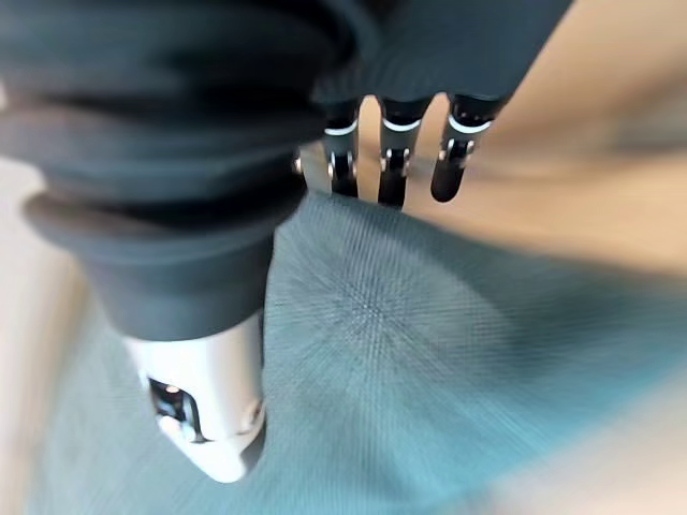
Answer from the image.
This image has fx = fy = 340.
**Question:** So how far away from us is pixel (x=644, y=62) in this picture? Roughly is fine.
**Answer:** 14 centimeters

**Question:** is the camera less than 6 centimeters away from pixel (x=219, y=458)
True or false?
**Answer:** False

**Question:** Of the two, pixel (x=63, y=94) and pixel (x=177, y=390), which one is farther back?
**Answer:** Pixel (x=177, y=390)

**Question:** How far is pixel (x=219, y=462) from where the picture was taken? Roughly is fine.
**Answer:** 8 centimeters

**Question:** please estimate depth for pixel (x=199, y=402)
Roughly is fine.
**Answer:** 7 centimeters

**Question:** What's the depth to pixel (x=646, y=49)? Roughly is fine.
**Answer:** 14 centimeters

